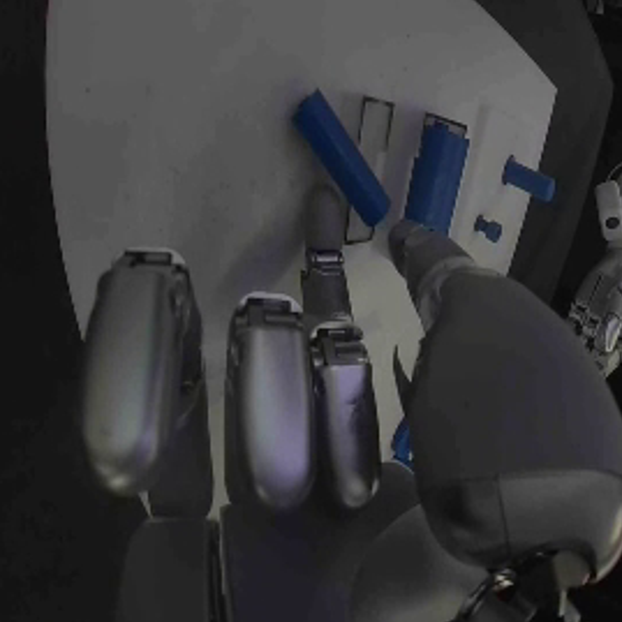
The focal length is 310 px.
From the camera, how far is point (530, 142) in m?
0.221

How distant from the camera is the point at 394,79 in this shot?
0.431 feet

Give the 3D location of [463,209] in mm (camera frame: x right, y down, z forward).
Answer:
(108, -58, 198)

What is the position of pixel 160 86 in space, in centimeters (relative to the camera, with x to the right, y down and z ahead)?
(-5.3, -5.8, 8.9)

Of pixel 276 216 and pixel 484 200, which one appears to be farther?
pixel 484 200

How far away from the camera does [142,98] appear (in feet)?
0.286

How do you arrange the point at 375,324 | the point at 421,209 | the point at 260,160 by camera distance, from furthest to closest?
the point at 375,324, the point at 421,209, the point at 260,160

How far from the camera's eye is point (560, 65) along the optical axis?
209 millimetres

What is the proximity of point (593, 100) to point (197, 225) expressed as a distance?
55.0 cm

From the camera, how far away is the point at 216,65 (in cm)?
9.5

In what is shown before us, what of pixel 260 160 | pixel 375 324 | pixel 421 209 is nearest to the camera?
pixel 260 160

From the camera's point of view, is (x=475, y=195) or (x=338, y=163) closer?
(x=338, y=163)

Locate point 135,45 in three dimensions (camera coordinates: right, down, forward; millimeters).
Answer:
(-60, -65, 79)

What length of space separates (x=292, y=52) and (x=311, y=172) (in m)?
0.042

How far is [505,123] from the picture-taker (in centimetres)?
18.5

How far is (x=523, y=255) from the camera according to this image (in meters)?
0.305

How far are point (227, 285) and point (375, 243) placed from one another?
0.269ft

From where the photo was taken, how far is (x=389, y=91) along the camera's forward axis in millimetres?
133

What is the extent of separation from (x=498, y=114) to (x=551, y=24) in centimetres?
13.0

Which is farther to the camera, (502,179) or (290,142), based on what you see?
(502,179)

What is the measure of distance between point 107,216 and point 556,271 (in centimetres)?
60.5

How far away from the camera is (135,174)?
9.6 centimetres

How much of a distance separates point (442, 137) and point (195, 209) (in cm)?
11.2
